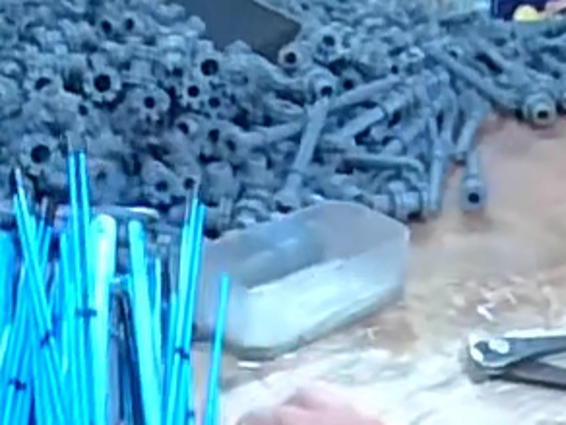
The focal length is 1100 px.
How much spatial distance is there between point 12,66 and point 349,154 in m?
0.23

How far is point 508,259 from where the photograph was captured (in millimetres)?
654

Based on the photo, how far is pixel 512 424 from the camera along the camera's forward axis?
1.668 ft

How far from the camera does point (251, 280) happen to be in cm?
61.2

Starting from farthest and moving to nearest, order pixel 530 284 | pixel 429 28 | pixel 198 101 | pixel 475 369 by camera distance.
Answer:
pixel 429 28
pixel 198 101
pixel 530 284
pixel 475 369

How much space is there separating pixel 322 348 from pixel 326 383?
1.12 inches

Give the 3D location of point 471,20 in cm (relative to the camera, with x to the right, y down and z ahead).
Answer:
(16.4, -16.7, 95.6)

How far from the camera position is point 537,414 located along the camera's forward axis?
20.20 inches

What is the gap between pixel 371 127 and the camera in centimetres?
75.3

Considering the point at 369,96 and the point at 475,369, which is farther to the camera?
the point at 369,96

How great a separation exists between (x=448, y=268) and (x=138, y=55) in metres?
0.24

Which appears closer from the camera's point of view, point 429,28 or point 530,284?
point 530,284

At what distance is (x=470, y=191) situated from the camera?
2.315ft

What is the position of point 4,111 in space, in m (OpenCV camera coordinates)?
(-0.167, -0.060, 0.654)

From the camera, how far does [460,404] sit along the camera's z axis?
20.46 inches

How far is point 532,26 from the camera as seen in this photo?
39.28 inches

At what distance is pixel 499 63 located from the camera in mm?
916

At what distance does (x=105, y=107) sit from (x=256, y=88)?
0.10 m

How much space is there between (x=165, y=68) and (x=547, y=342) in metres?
0.31

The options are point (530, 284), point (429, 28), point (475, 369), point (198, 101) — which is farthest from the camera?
point (429, 28)

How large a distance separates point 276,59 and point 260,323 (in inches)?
10.74

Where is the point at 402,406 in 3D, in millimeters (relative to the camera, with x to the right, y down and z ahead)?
(55, 90, 522)

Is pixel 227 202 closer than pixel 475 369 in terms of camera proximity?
No
